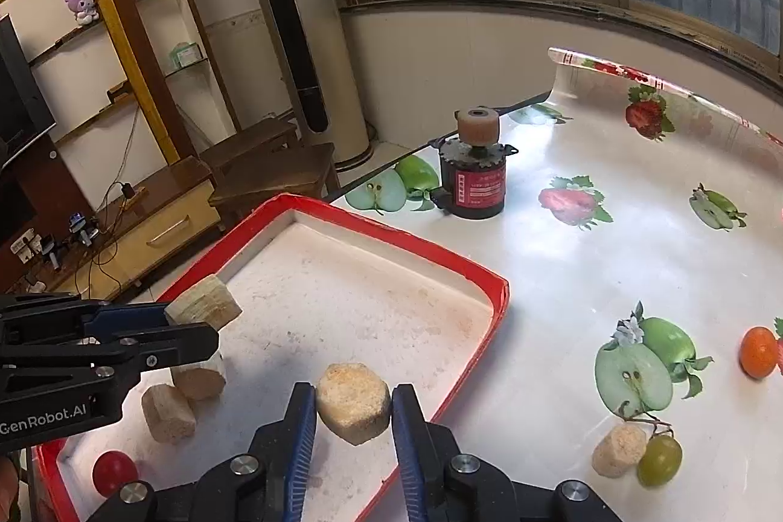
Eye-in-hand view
A rangefinder aimed at the small motor at pixel <473, 156> accidentally measured the smaller round beige chunk at pixel <352, 394> instead. Is the resulting reading for the small motor at pixel <473, 156> too low or too high?
too low
If this scene were split into depth-ordered layers for compositing, would the layer for the smaller round beige chunk at pixel <352, 394> sit above the layer for the small motor at pixel <473, 156>?
yes
After turning the image 90 degrees clockwise, is the small motor at pixel <473, 156> above or below the smaller round beige chunk at pixel <352, 394>?
below
With y measured downward from the top of the image, whose center has the lower y number, the small motor at pixel <473, 156> or the smaller round beige chunk at pixel <352, 394>?
the small motor
From the camera's view, which side of the smaller round beige chunk at pixel <352, 394> should I push, right or left, to slide it away from the small motor at pixel <473, 156>?
right
